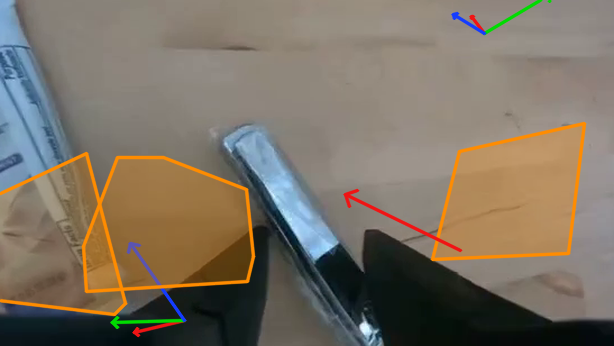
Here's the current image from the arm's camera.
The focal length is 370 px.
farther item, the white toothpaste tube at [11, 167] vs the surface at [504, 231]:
surface at [504, 231]
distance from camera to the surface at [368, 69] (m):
0.127
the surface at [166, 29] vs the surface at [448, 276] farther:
surface at [166, 29]
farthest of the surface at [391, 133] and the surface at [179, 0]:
surface at [391, 133]
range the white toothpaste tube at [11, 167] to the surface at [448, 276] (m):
0.091
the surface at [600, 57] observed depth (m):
0.178
